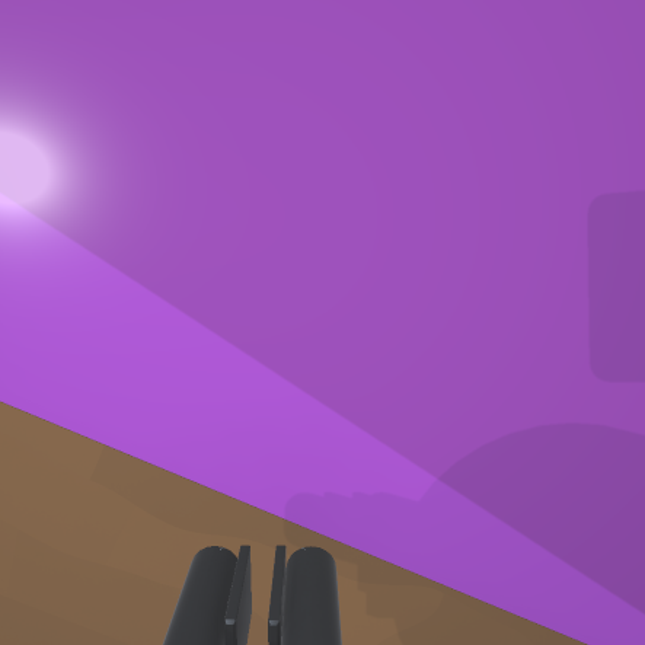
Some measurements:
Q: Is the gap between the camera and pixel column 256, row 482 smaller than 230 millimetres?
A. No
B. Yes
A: B. Yes
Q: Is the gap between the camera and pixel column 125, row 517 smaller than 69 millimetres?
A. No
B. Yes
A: A. No
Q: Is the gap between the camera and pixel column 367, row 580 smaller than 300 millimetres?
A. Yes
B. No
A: A. Yes
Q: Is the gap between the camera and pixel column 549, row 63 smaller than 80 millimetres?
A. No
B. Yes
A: A. No
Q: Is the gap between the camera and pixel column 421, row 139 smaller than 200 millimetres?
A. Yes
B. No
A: A. Yes
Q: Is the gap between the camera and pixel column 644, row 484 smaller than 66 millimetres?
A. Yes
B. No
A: B. No
